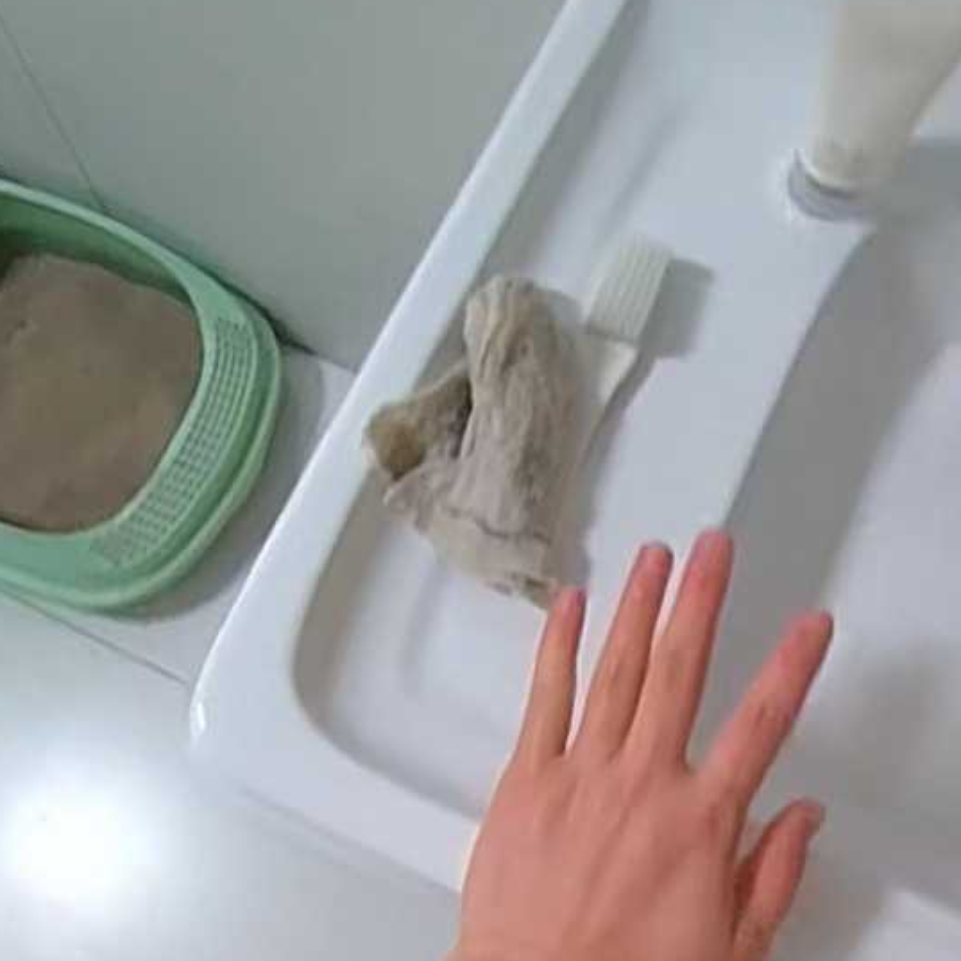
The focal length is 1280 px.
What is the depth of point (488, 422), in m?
0.486
